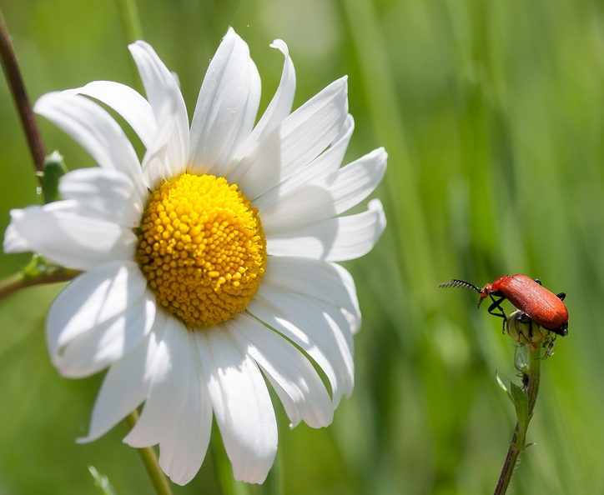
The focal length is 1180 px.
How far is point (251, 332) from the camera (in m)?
0.135
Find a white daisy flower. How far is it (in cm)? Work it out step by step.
Pixel: (208, 256)
Edges: (198, 469), (228, 32)
Apparent size = sqrt((228 - 198)^2 + (469 - 32)^2) = 438 px
Real size: about 4.8 cm
Distance = focal length * real size / apparent size = 1180 * 4.8 / 438 = 12.9 cm
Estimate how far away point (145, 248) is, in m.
0.124
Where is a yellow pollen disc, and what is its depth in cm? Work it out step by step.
Pixel: (201, 248)
Edges: (186, 173), (214, 323)
Apparent size = sqrt((214 - 186)^2 + (323 - 173)^2) = 153 px
Real size: about 1.7 cm
Distance = focal length * real size / apparent size = 1180 * 1.7 / 153 = 13.1 cm
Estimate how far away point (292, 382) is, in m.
0.132
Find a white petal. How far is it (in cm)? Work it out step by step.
Pixel: (239, 405)
Edges: (215, 327), (262, 482)
Apparent size = sqrt((262 - 215)^2 + (482 - 327)^2) = 162 px
Real size: about 1.7 cm
Distance = focal length * real size / apparent size = 1180 * 1.7 / 162 = 12.4 cm
